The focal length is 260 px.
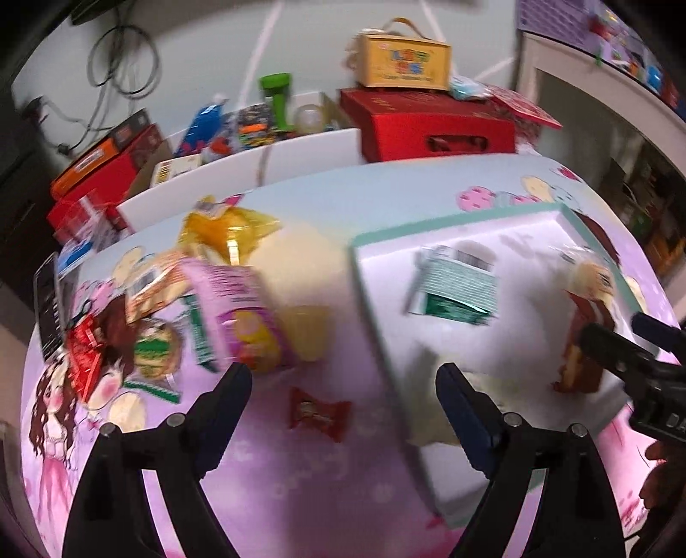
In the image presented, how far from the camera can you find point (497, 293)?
0.21 meters

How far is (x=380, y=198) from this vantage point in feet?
0.96

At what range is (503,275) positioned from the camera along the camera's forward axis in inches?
8.57

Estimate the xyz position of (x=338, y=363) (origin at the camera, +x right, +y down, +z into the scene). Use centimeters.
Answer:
(-0.2, 5.0, 18.9)

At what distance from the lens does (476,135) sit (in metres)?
0.39

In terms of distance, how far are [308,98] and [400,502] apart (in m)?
0.72

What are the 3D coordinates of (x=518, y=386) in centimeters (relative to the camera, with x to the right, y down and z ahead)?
(13.6, 7.0, 16.1)

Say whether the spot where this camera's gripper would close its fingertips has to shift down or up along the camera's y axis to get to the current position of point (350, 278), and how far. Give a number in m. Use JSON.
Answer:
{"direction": "up", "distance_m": 0.050}

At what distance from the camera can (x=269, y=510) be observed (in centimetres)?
13.0

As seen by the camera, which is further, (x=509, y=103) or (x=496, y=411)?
(x=509, y=103)

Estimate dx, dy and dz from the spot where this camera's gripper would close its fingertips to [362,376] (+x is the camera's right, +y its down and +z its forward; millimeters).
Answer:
(15, 23, 52)

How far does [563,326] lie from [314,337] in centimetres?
22.6

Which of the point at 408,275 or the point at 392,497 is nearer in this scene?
the point at 392,497

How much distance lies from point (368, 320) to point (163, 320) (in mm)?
200

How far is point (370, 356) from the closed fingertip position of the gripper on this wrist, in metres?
0.06

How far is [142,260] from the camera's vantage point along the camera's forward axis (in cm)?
26.6

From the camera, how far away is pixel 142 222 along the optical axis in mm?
337

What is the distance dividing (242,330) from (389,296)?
4.80 inches

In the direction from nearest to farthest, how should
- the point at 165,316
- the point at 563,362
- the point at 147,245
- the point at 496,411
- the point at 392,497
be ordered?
the point at 496,411 < the point at 392,497 < the point at 563,362 < the point at 165,316 < the point at 147,245

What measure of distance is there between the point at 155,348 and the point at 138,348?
0.02m

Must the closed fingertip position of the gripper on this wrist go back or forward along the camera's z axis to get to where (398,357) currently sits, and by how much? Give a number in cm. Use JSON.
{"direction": "forward", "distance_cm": 5.7}

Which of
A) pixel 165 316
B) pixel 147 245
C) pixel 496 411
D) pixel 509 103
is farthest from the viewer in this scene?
pixel 509 103

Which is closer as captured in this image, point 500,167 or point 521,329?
point 521,329

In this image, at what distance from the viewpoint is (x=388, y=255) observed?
23.9 cm

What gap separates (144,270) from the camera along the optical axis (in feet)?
0.68

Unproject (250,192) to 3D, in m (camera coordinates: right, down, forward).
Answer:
(-0.124, -0.139, 0.324)

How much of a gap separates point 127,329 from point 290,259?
0.20 meters
